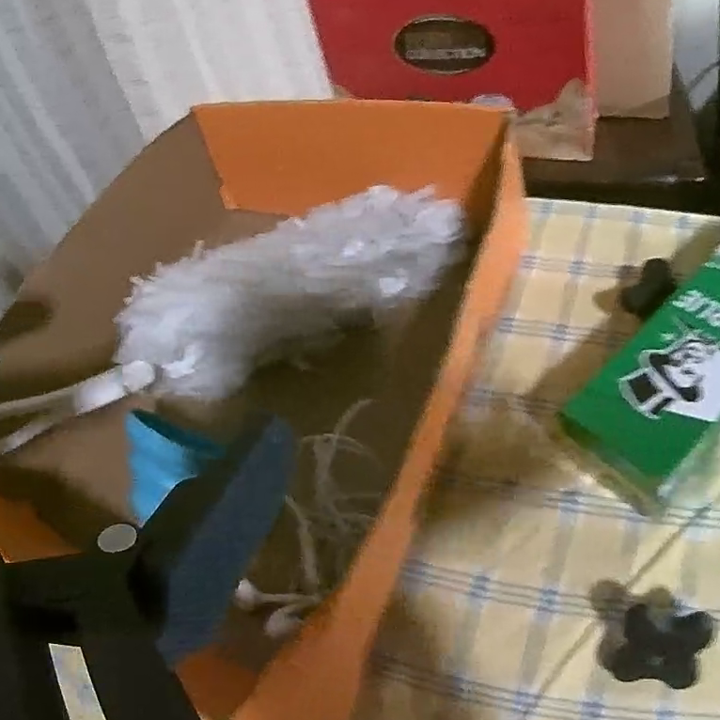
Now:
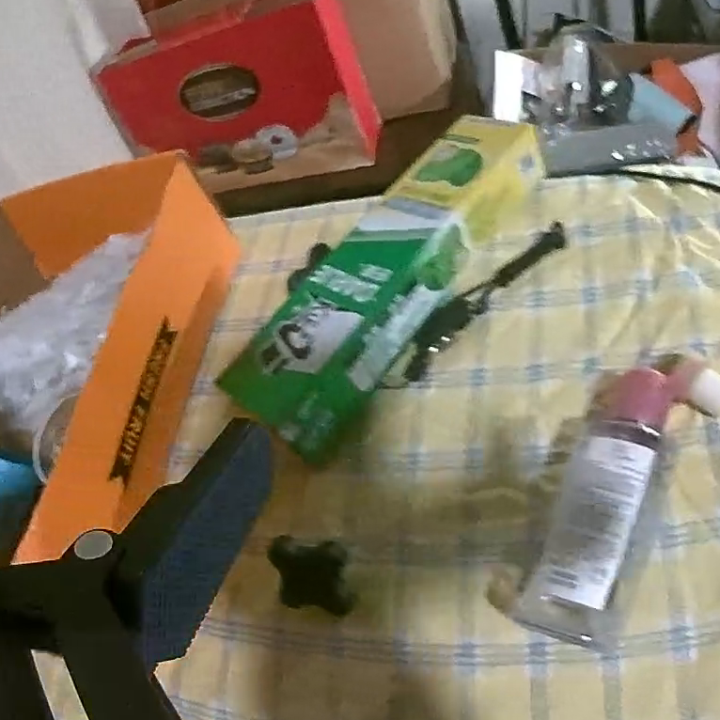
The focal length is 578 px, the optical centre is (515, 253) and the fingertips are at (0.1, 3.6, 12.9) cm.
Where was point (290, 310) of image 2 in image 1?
[658, 337]
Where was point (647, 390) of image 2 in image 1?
out of view
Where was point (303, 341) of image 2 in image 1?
[687, 380]
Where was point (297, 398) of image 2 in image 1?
[683, 445]
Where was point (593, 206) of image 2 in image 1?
out of view
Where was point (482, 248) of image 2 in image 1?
out of view
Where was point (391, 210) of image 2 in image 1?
out of view
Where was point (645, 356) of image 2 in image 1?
out of view
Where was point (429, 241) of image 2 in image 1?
out of view
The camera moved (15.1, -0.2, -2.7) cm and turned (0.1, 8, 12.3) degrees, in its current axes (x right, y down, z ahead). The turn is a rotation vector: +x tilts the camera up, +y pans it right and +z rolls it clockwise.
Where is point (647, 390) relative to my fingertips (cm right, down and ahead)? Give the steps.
In image 1: out of view, so can't triangulate
Depth: about 24.4 cm
Right of the camera: about 5.8 cm
Down from the camera: about 6.0 cm
From the fingertips = (right, down, depth) - fingertips = (5.8, 6.0, 24.4) - (0.1, 3.6, 12.9) = (5.7, 2.4, 11.5) cm
Between the fingers? no
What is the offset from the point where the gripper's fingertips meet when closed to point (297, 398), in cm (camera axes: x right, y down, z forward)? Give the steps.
In image 1: (683, 445)
Lens distortion: too large to triangulate
Depth: about 24.3 cm
Right of the camera: about -9.9 cm
Down from the camera: about 6.6 cm
From the fingertips = (right, down, depth) - fingertips = (-9.9, 6.6, 24.3) - (0.1, 3.6, 12.9) = (-10.0, 3.0, 11.4) cm
Between the fingers? no
